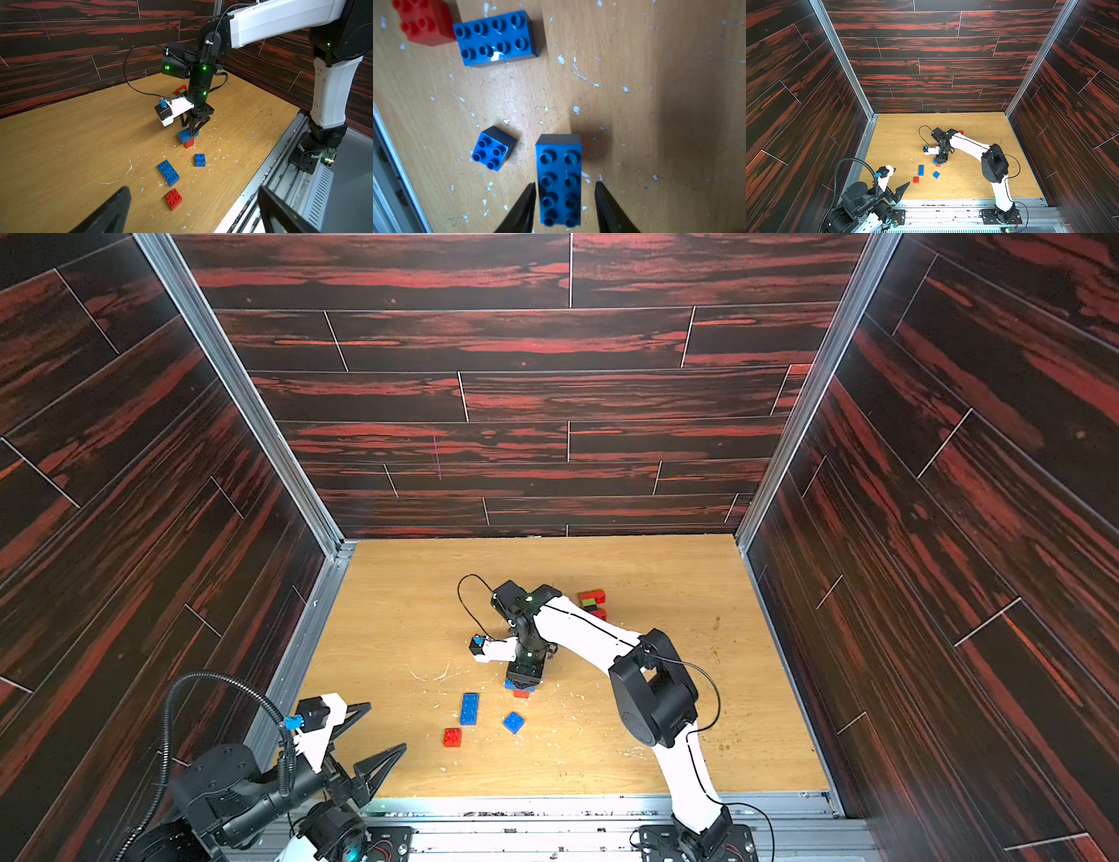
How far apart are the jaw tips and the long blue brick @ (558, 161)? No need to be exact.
2 centimetres
